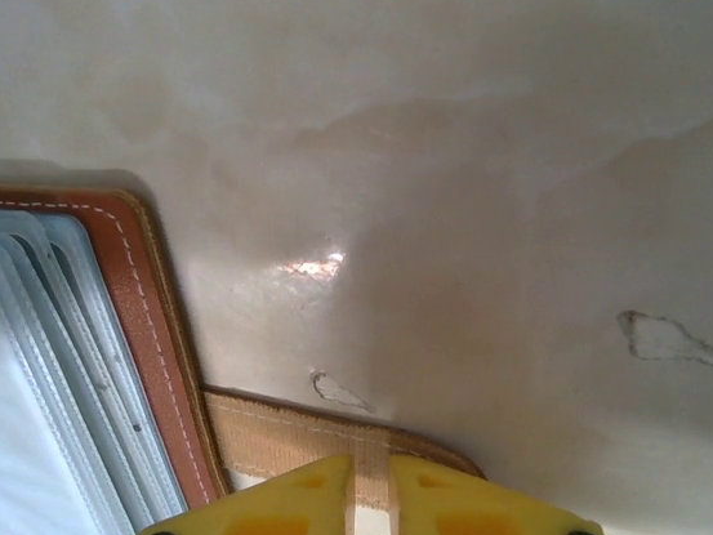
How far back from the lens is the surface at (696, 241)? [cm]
5.9

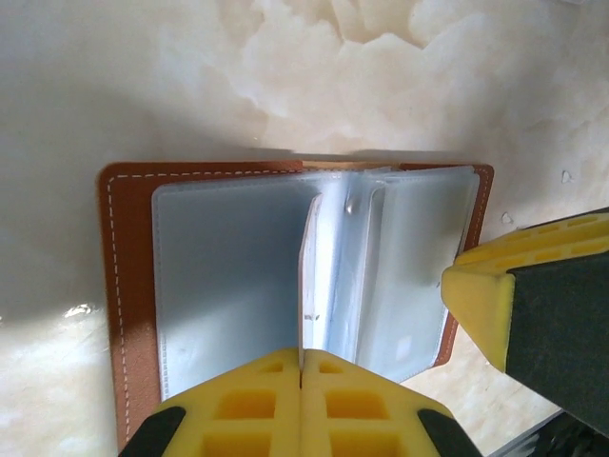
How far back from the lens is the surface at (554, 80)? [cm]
17.4

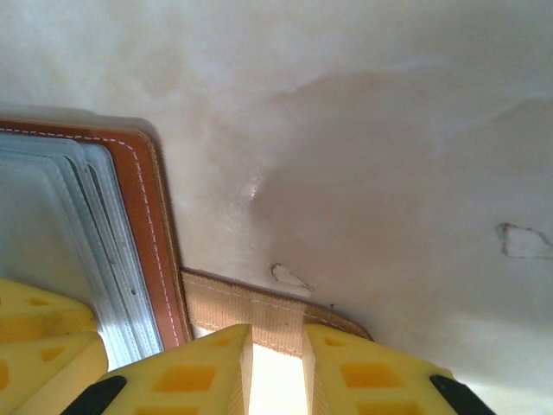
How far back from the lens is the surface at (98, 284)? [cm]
9.9

